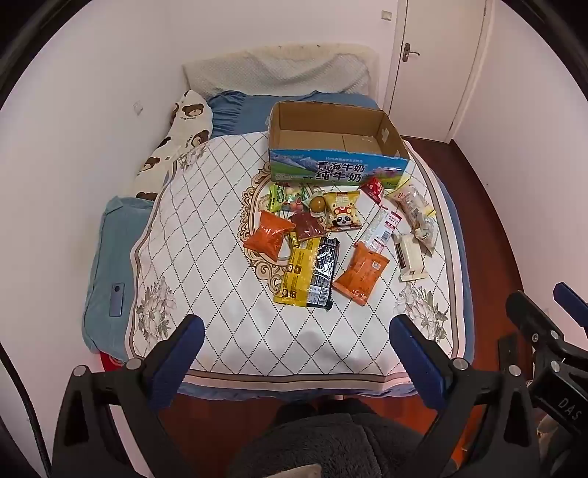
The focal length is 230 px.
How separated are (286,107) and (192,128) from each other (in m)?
0.950

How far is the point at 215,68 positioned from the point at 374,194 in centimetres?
165.4

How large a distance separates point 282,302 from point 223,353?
147 mm

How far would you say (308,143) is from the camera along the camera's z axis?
0.559m

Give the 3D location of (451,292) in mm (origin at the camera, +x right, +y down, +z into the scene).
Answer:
(323, 89, 379)

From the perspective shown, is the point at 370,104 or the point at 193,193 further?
the point at 370,104

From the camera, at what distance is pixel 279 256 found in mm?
429

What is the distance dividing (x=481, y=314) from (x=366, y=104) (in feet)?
5.456

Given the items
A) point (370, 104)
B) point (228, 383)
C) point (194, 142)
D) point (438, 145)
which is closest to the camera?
point (228, 383)

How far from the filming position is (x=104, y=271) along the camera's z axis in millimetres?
607

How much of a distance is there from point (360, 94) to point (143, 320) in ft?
6.281

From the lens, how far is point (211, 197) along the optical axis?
0.504 metres

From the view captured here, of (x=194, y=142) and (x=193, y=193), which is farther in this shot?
(x=194, y=142)

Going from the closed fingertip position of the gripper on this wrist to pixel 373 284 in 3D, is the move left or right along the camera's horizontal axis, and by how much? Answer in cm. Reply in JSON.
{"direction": "right", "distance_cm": 14.0}

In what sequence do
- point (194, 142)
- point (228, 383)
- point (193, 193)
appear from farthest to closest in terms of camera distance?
1. point (194, 142)
2. point (193, 193)
3. point (228, 383)

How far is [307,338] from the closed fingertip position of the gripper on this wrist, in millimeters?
271

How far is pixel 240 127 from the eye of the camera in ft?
4.067

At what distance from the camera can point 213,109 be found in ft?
4.464

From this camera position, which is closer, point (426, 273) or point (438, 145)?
point (426, 273)

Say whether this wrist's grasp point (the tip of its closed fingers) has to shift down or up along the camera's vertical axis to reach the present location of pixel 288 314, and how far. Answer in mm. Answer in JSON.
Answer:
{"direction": "down", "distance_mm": 80}

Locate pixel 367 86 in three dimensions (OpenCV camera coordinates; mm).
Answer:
(565, -1279, 1373)

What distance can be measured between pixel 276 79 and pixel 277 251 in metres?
1.567

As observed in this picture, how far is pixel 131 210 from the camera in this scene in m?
0.734

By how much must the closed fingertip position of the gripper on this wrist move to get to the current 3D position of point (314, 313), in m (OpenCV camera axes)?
(0.033, 0.078, 0.255)

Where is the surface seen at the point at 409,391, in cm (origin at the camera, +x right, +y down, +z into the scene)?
(21.8, 27.2, 32.8)

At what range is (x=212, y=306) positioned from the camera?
15.74 inches

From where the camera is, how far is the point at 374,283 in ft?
1.275
